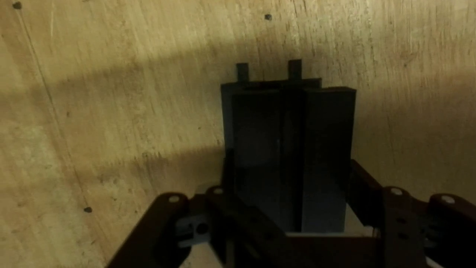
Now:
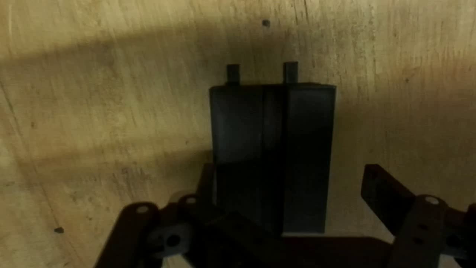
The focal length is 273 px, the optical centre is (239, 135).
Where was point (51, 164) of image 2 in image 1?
[82, 149]
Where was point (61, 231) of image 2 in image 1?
[90, 211]
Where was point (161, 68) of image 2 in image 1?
[176, 61]
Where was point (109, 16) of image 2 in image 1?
[132, 17]
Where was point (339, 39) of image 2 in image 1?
[337, 28]
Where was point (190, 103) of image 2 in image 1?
[202, 92]
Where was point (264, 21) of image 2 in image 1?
[266, 15]
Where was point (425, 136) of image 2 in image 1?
[427, 119]
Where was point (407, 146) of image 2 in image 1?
[409, 130]
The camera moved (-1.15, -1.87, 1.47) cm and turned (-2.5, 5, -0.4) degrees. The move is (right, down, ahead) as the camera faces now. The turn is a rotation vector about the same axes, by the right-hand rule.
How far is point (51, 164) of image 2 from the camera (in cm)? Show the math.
Same point in image 1: (82, 149)
Lens distortion: small
With the camera's turn undone = (82, 149) rotated by (2.5, -5, 0.4) degrees = (49, 136)
Shift in y = 136 - 164 = -28 px
Pixels from centre = 136 - 135 = 1 px
Depth = (focal length * move down - pixels from centre * move ahead) / shift = (273 * (-1.87) - 1 * 1.47) / (-28) = (-510.51 - 1.47) / (-28) = -511.98 / (-28) = 18.3 cm
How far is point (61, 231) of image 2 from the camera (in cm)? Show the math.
Same point in image 1: (90, 211)
Lens distortion: small
With the camera's turn undone = (90, 211) rotated by (2.5, -5, 0.4) degrees = (59, 201)
Shift in y = 201 - 231 = -30 px
Pixels from centre = 201 - 135 = 66 px
Depth = (focal length * move down - pixels from centre * move ahead) / shift = (273 * (-1.87) - 66 * 1.47) / (-30) = (-510.51 - 97.02) / (-30) = -607.53 / (-30) = 20.3 cm
